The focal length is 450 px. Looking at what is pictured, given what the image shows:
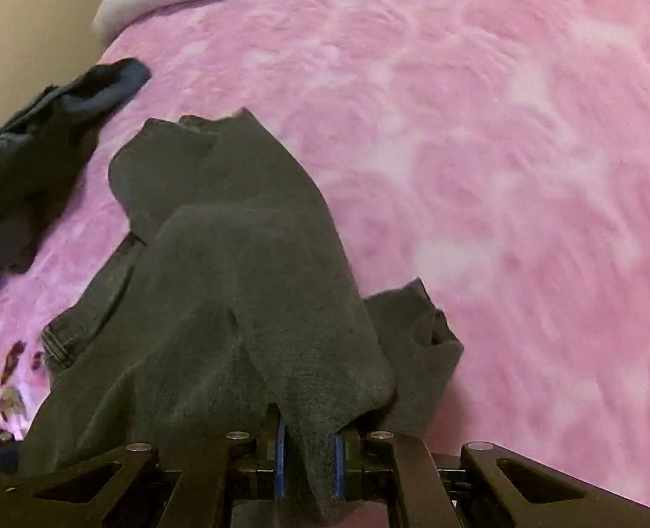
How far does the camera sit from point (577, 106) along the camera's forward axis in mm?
323

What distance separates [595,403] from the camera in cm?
22.6

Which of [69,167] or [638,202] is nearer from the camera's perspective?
[638,202]

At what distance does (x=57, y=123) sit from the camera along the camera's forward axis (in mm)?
584

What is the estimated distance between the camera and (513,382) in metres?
0.26

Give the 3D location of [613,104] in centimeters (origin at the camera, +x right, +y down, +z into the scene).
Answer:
(24.2, -14.0, 30.7)

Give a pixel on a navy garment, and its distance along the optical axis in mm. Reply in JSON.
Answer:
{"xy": [6, 179], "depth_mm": 510}

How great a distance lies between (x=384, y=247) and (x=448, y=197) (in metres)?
0.07

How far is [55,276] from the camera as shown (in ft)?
1.76

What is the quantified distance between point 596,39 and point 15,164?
718 millimetres

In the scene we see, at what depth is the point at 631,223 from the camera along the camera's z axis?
0.27m

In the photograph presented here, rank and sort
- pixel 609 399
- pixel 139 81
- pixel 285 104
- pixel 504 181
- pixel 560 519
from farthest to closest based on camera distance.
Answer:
pixel 139 81 → pixel 285 104 → pixel 504 181 → pixel 609 399 → pixel 560 519

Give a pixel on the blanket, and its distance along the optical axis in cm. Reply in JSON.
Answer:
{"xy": [581, 160], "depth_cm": 30.3}

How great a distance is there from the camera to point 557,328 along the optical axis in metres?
0.26

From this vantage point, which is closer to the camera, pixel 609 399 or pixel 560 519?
pixel 560 519

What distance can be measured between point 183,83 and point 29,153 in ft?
0.82

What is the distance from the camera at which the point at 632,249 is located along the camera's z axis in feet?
0.85

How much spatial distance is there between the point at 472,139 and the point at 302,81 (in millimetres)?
221

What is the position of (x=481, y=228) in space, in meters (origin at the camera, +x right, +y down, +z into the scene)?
(0.114, -0.028, 0.317)
